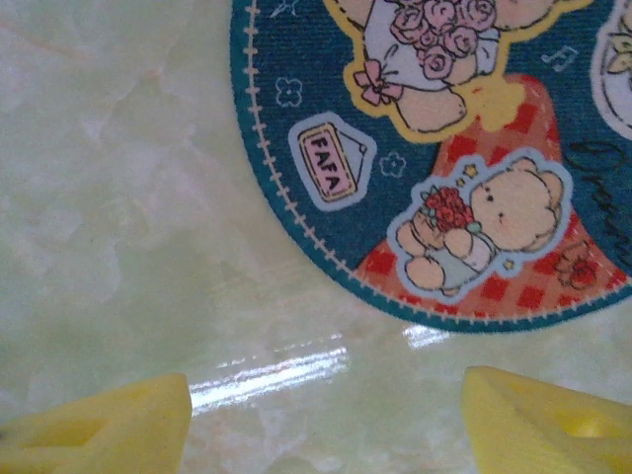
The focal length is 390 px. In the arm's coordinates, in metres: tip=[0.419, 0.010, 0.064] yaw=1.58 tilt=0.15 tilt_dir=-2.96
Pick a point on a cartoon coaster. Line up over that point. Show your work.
Cartoon coaster: at (444, 148)
Spot straight below the gripper: (327, 296)
Offset right in the picture ≈ 0.038 m
Offset up in the picture ≈ 0.053 m
Picture right, in the arm's axes = (cos(yaw), sin(yaw)) = (cos(1.58), sin(1.58)) = (-0.009, 1.000)
Picture up, in the arm's axes = (-sin(yaw), cos(yaw)) = (-1.000, -0.009)
Move = offset right · picture right + offset up · picture up = 0.038 · (-0.009, 1.000) + 0.053 · (-1.000, -0.009) = (-0.053, 0.038) m
Goal = tip + move = (0.419, 0.010) + (-0.053, 0.038) = (0.366, 0.048) m
Length of the move = √((-0.053)² + 0.038²) = 0.065 m
Lined up before moving (within 0.02 m)? 0.065 ≥ 0.02, so no
